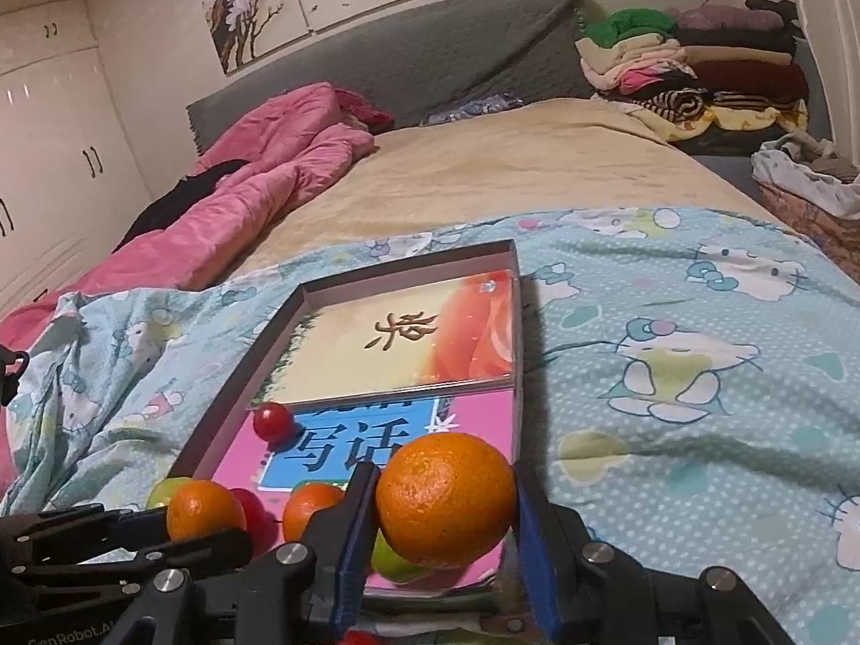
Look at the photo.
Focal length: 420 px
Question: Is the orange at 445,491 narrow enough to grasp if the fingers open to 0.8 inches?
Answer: no

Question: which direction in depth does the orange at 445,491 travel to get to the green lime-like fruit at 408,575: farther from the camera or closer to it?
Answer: farther

